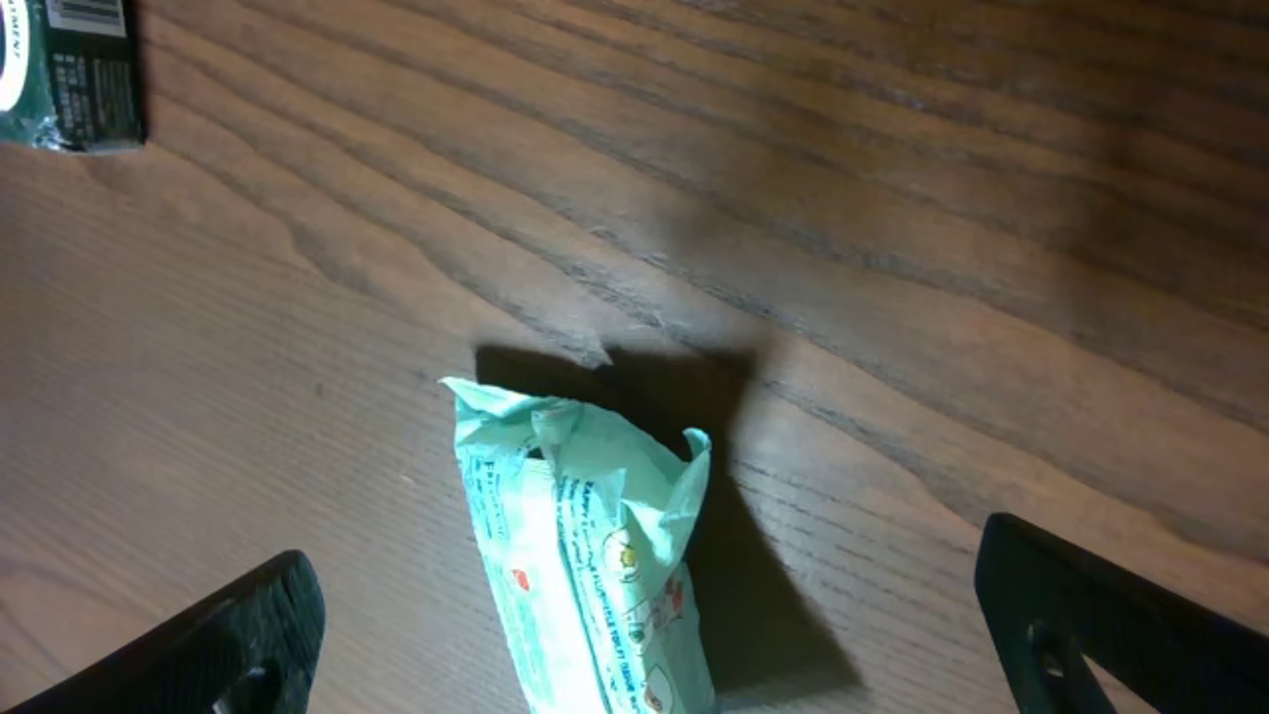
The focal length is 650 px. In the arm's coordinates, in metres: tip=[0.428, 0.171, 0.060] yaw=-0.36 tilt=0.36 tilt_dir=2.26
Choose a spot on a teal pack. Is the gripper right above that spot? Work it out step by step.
Teal pack: at (583, 494)
Spot straight below the gripper: (709, 441)
Error right in the image ≈ -0.021 m
Error up in the image ≈ -0.005 m
Image right, in the arm's axes = (cos(yaw), sin(yaw)) = (cos(-0.36), sin(-0.36)) = (0.936, -0.352)
Image up, in the arm's axes = (-sin(yaw), cos(yaw)) = (0.352, 0.936)
Move = error right · image right + error up · image up = -0.021 · (0.936, -0.352) + (-0.005) · (0.352, 0.936) = (-0.021, 0.003) m
Target = tip + move = (0.428, 0.171) + (-0.021, 0.003) = (0.407, 0.174) m
Length of the move = √((-0.021)² + 0.003²) = 0.021 m
Lined up (within 0.02 m)? 0.021 ≥ 0.02, so no
